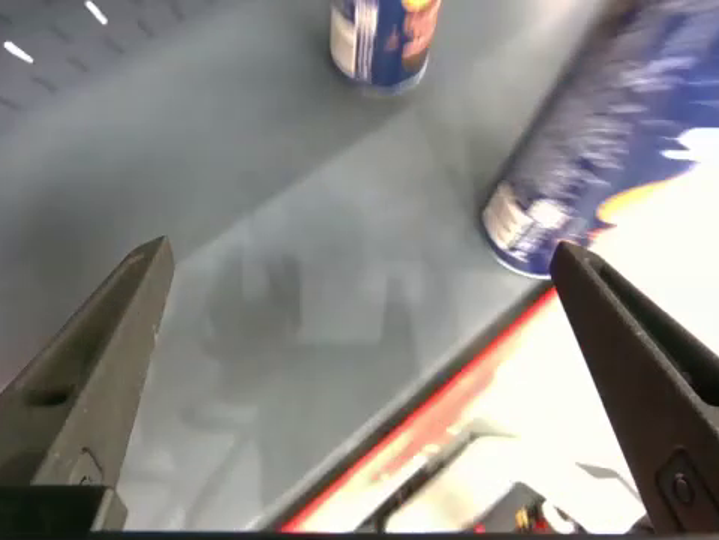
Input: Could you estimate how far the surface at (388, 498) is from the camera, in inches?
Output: About 10.0 in.
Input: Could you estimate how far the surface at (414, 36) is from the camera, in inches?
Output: About 11.6 in.
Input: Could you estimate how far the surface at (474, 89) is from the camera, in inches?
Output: About 13.3 in.
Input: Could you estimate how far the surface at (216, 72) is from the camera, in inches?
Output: About 13.0 in.
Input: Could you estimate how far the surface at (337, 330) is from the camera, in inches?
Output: About 10.7 in.
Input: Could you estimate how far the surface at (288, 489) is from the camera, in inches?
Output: About 9.4 in.
